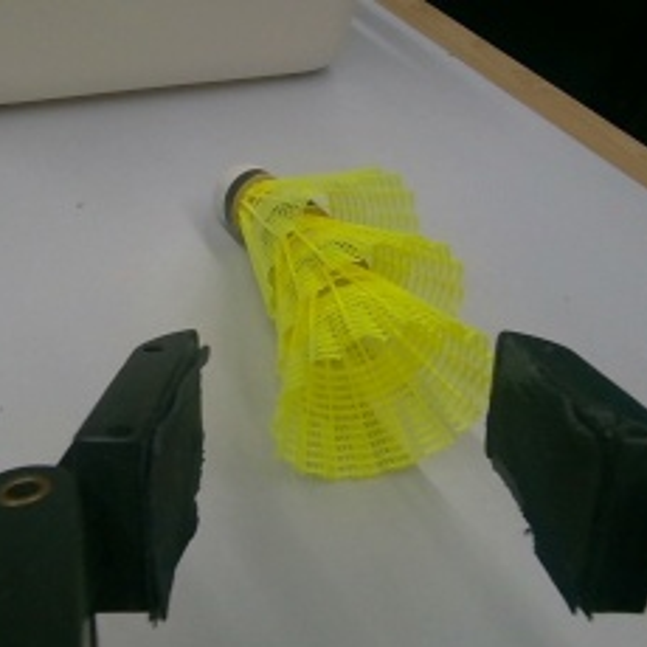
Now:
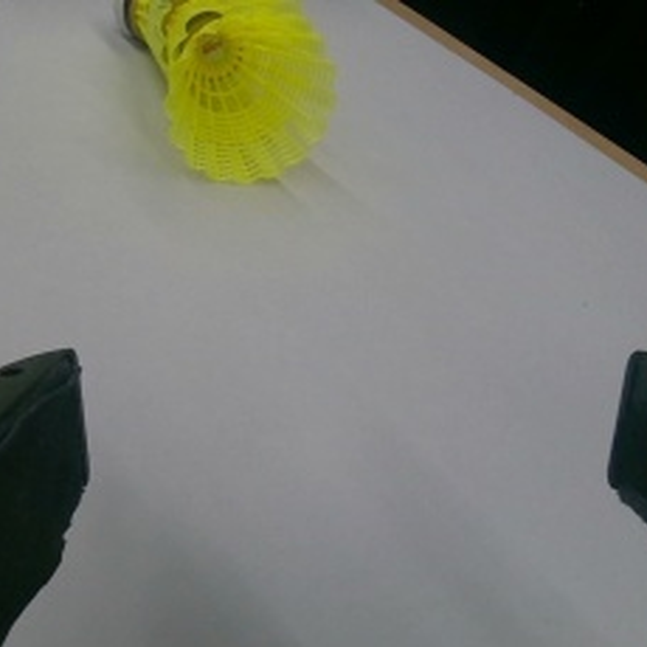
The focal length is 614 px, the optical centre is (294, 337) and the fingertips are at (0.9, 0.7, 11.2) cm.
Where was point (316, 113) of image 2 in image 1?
[461, 385]
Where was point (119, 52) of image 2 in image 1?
[215, 247]
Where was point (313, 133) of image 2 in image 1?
[461, 416]
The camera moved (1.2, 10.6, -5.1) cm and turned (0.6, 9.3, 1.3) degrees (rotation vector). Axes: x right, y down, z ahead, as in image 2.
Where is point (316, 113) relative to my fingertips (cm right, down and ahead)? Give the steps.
Match in image 1: (461, 385)
Lens distortion: small
Corrected for the turn = (461, 385) rotated by (-0.6, -9.3, -1.3) degrees = (359, 387)
Shift in y = 387 - 113 = 274 px
Pixels from centre = 387 - 337 = 50 px
Depth = (focal length * move down - pixels from centre * move ahead) / shift = (614 * 10.6 - 50 * (-5.1)) / 274 = (6508.4 - (-255)) / 274 = 6763.4 / 274 = 24.7 cm
Right of the camera = (x - centre x) * depth / focal length = (316 - 294) * 24.7 / 614 = 0.9 cm
Down from the camera = (y - centre y) * depth / focal length = (113 - 337) * 24.7 / 614 = -9.0 cm
Offset = (right, down, depth) - fingertips = (0.9, -9.0, 24.7) - (0.9, 0.7, 11.2) = (0.0, -9.7, 13.5) cm
Between the fingers? no
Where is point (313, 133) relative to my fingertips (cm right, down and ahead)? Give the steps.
Match in image 1: (461, 416)
Lens distortion: small
Corrected for the turn = (461, 416) rotated by (-0.6, -9.3, -1.3) degrees = (360, 417)
Shift in y = 417 - 133 = 284 px
Pixels from centre = 417 - 337 = 80 px
Depth = (focal length * move down - pixels from centre * move ahead) / shift = (614 * 10.6 - 80 * (-5.1)) / 284 = (6508.4 - (-408)) / 284 = 6916.4 / 284 = 24.4 cm
Right of the camera = (x - centre x) * depth / focal length = (313 - 294) * 24.4 / 614 = 0.8 cm
Down from the camera = (y - centre y) * depth / focal length = (133 - 337) * 24.4 / 614 = -8.1 cm
Offset = (right, down, depth) - fingertips = (0.8, -8.1, 24.4) - (0.9, 0.7, 11.2) = (-0.1, -8.8, 13.2) cm
Between the fingers? no
